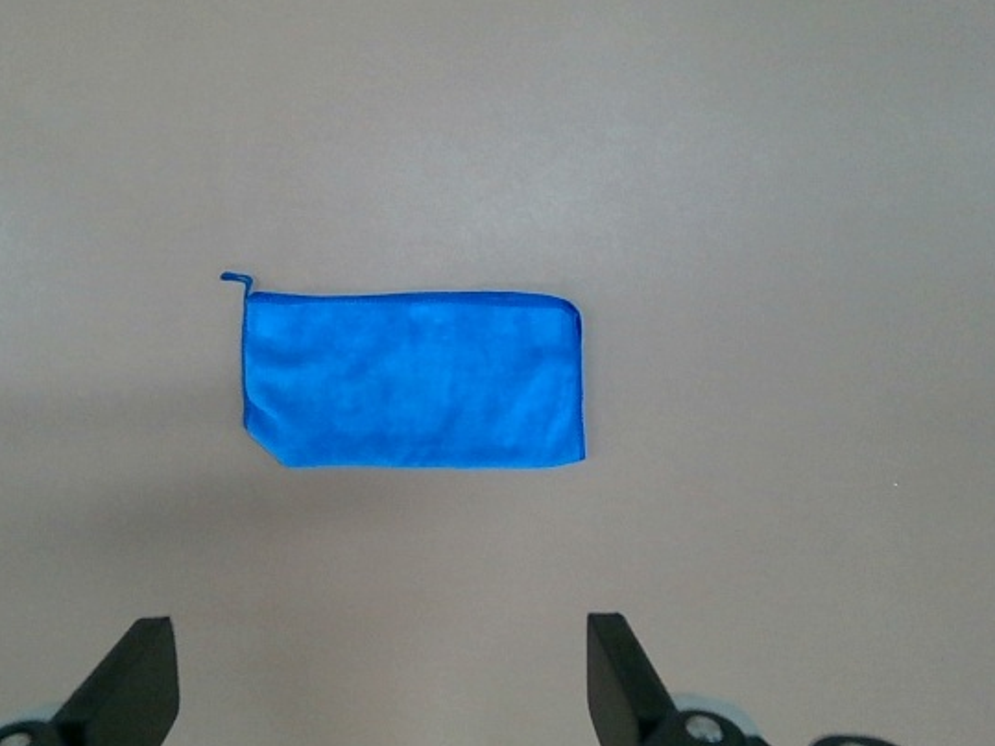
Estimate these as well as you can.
- Estimate the physical length of the blue cloth from the picture. (Unit: millimeters) Reply in plain English.
- Around 282mm long.
- Confirm or deny: the blue cloth is wider than 190mm.
- nope
